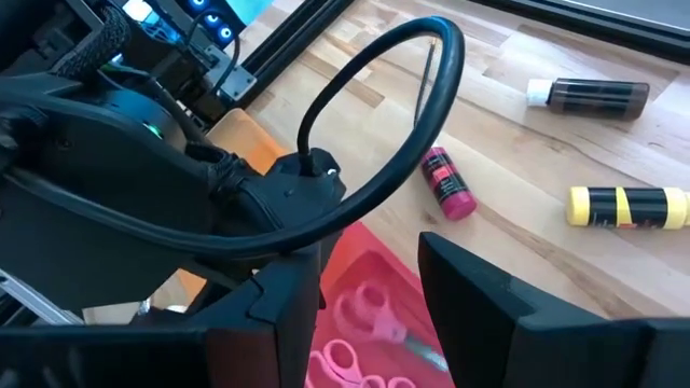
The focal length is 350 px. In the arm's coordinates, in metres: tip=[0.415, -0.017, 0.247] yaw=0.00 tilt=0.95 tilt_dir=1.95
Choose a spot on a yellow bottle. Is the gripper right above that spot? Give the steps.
Yellow bottle: at (629, 207)
Going straight down, the gripper lands at: (377, 252)
Error right in the image ≈ 0.128 m
Error up in the image ≈ 0.089 m
Image right, in the arm's axes = (cos(yaw), sin(yaw)) = (cos(0.00), sin(0.00)) = (1.000, 0.000)
Image up, in the arm's axes = (-sin(yaw), cos(yaw)) = (0.000, 1.000)
Move = error right × image right + error up × image up = 0.128 × (1.000, 0.000) + 0.089 × (0.000, 1.000) = (0.128, 0.089) m
Goal = tip + move = (0.415, -0.017) + (0.128, 0.089) = (0.543, 0.072) m
Length of the move = √(0.128² + 0.089²) = 0.156 m
Lined up (within 0.02 m)? 0.156 ≥ 0.02, so no
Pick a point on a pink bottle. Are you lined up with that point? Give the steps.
Pink bottle: at (447, 185)
Going straight down, the gripper lands at: (377, 252)
Error right in the image ≈ -0.008 m, after correcting for the viewing angle (in raw pixels, the point is right of the landing spot)
Error up in the image ≈ 0.138 m
Image right, in the arm's axes = (cos(yaw), sin(yaw)) = (cos(0.00), sin(0.00)) = (1.000, 0.000)
Image up, in the arm's axes = (-sin(yaw), cos(yaw)) = (0.000, 1.000)
Move = error right × image right + error up × image up = -0.008 × (1.000, 0.000) + 0.138 × (0.000, 1.000) = (-0.008, 0.138) m
Goal = tip + move = (0.415, -0.017) + (-0.008, 0.138) = (0.407, 0.121) m
Length of the move = √((-0.008)² + 0.138²) = 0.138 m
Lined up (within 0.02 m)? 0.138 ≥ 0.02, so no
